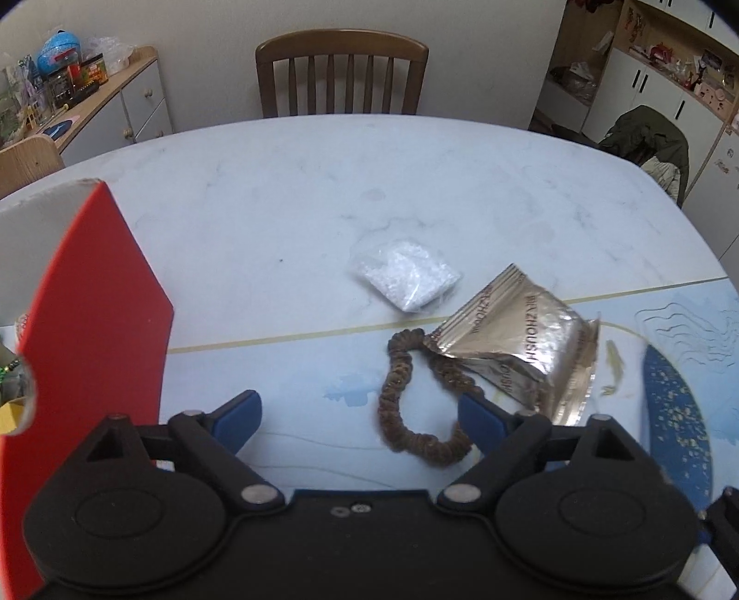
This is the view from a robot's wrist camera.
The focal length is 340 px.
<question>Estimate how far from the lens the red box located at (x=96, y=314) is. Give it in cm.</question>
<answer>11.0</answer>
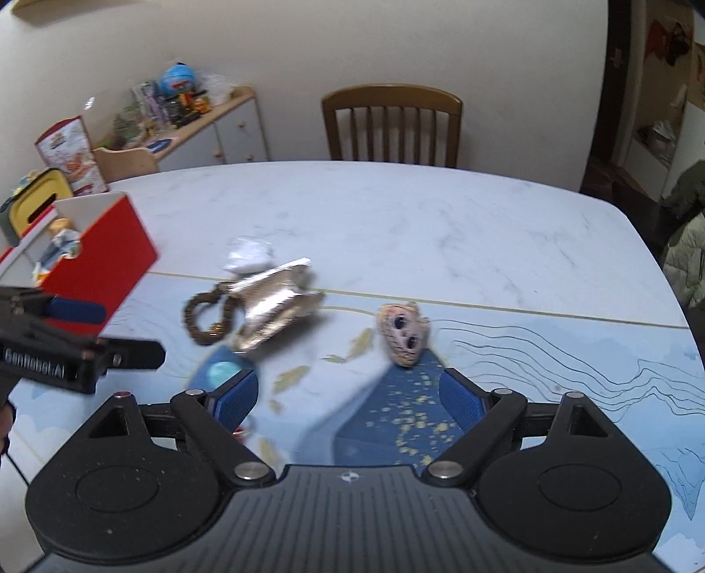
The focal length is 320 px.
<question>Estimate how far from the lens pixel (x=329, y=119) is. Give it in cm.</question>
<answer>97.7</answer>
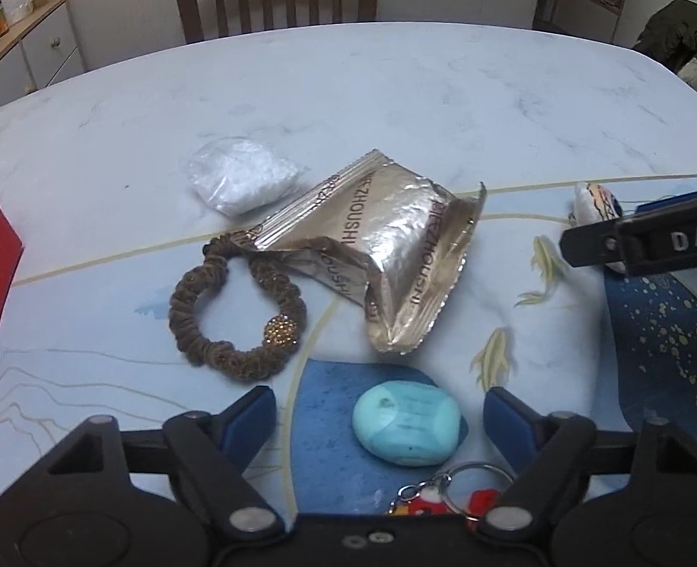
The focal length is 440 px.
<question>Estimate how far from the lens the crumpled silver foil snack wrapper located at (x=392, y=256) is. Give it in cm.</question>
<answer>16.5</answer>
